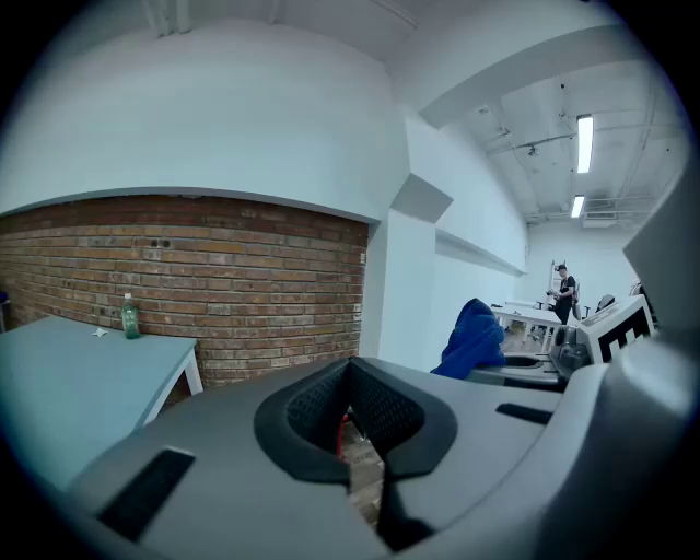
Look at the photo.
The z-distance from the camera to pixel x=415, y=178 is 73.5 cm.
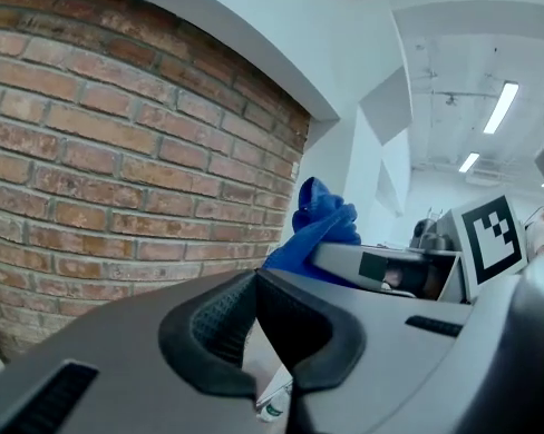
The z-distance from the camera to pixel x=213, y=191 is 41.3 cm.
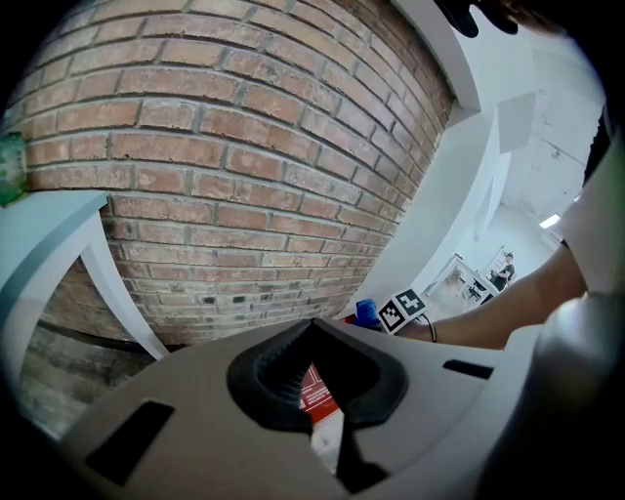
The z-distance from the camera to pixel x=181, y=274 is 31.5 cm.
